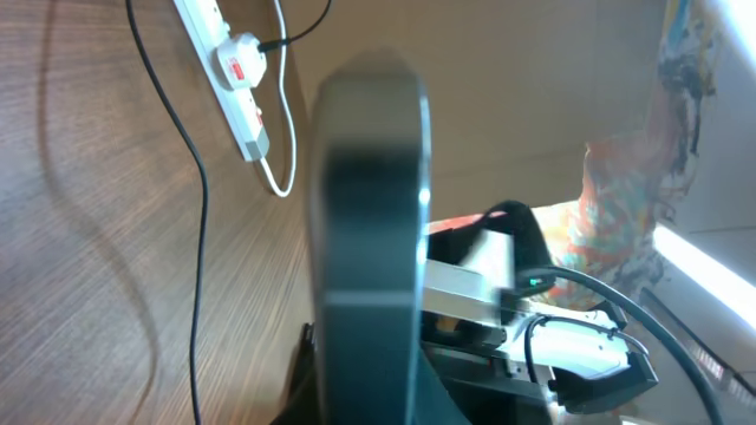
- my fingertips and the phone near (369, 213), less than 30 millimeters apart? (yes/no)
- no
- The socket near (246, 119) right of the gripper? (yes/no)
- no
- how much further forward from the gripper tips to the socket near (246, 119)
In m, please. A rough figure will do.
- Approximately 0.39 meters.
